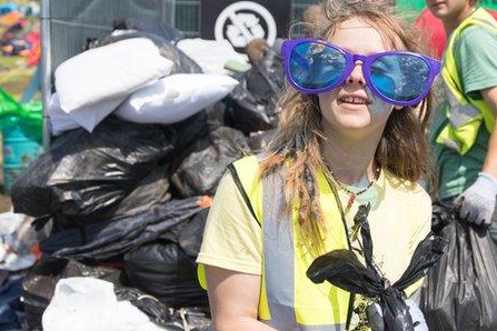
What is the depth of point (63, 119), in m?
3.137
